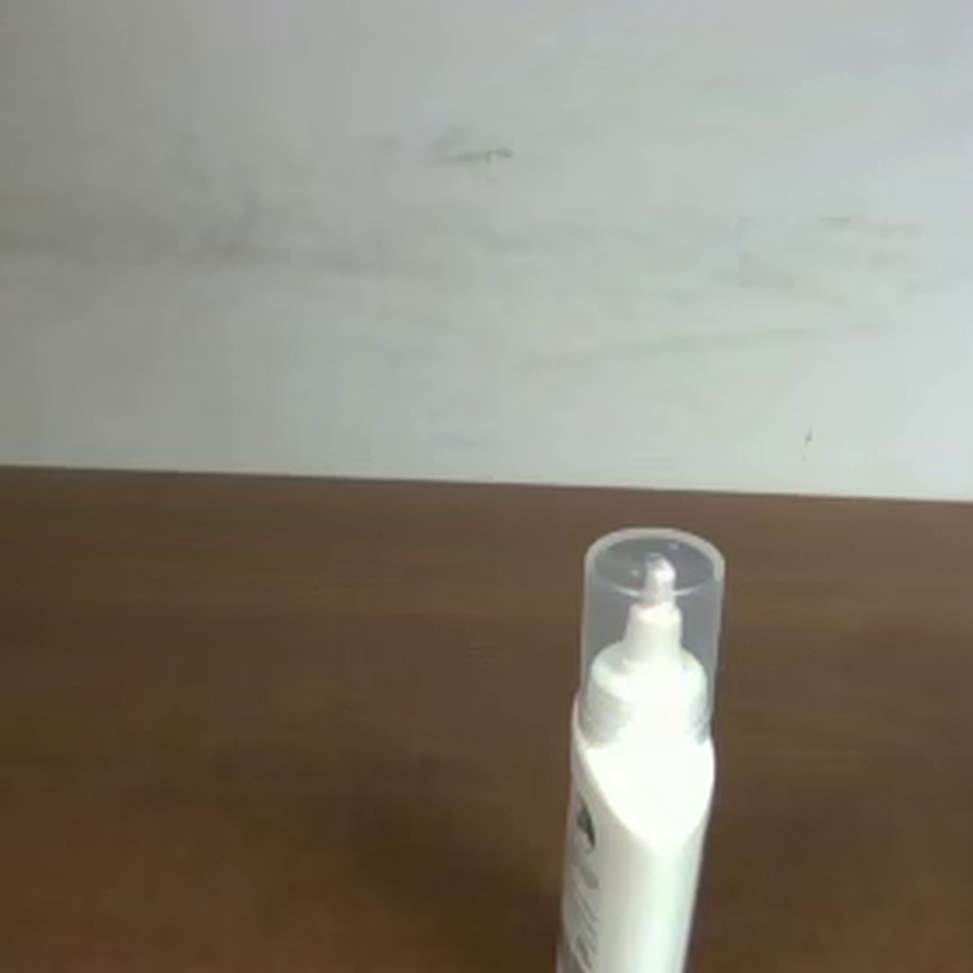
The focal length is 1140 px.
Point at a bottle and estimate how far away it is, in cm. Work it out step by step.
Location: (642, 757)
Edges: (570, 806), (707, 813)
Span in pixels = √((707 - 570)² + (813 - 806)²) = 137 px
Physical span ≈ 3.0 cm
Depth = focal length · physical span / span in pixels = 1140 · 3.0 / 137 = 25.0 cm
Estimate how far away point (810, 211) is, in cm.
55.0
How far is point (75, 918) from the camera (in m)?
0.335
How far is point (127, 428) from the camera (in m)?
0.614
